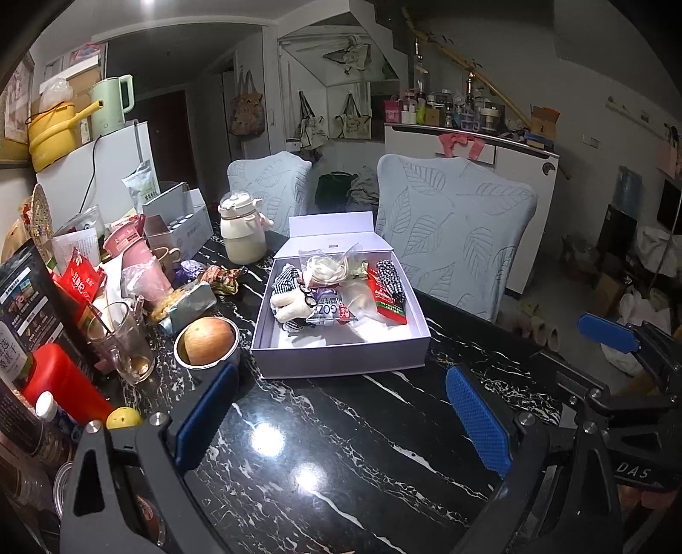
(1) So how far away from us is the lavender box @ 341,358 in this picture?
(A) 309 millimeters
(B) 65 millimeters
(C) 141 millimeters
Solution: A
(2) Next: the dark marbled worktop @ 341,448 or the raised lid @ 330,223, which is closer to the camera?
(A) the raised lid
(B) the dark marbled worktop
Solution: B
(3) Quick one: depth of pixel 470,277?
(A) 906 millimeters
(B) 602 millimeters
Solution: B
(4) Please report the distance between the lens and pixel 166,371.
(A) 329 millimeters
(B) 502 millimeters
Solution: A
(5) Depth-wise, which is further back, pixel 466,450 or pixel 342,86?
(A) pixel 342,86
(B) pixel 466,450
Solution: A
